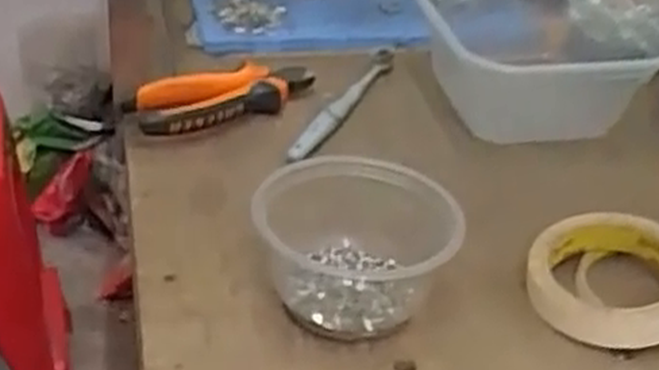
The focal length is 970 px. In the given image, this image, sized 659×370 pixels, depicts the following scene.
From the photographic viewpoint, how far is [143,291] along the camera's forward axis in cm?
55.7

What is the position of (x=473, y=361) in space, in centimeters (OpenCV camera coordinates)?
(7.9, 9.7, 53.3)

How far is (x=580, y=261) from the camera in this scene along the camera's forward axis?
0.60 meters

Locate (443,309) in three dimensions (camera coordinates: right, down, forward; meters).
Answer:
(0.067, 0.073, 0.566)

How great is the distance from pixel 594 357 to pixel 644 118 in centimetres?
27.6

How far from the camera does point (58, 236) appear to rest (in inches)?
66.03

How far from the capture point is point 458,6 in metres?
0.84

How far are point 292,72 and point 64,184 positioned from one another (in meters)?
0.98

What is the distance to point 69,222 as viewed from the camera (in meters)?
1.68

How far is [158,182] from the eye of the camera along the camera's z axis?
2.107 ft

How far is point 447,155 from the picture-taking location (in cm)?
71.2

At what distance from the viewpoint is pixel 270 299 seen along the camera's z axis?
551 millimetres

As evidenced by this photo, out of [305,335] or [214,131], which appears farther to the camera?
[214,131]

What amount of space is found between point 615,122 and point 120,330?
1.03m

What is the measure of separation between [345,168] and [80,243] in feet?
3.85

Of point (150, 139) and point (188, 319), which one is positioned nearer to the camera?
point (188, 319)

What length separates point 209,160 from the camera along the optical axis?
2.233ft

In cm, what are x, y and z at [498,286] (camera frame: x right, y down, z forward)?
(10.4, 6.2, 59.0)

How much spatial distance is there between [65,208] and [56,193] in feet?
0.23

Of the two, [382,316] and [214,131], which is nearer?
[382,316]

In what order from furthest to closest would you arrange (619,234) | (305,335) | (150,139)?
(150,139), (619,234), (305,335)

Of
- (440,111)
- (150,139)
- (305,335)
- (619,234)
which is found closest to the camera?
(305,335)

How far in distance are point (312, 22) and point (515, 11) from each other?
176 millimetres
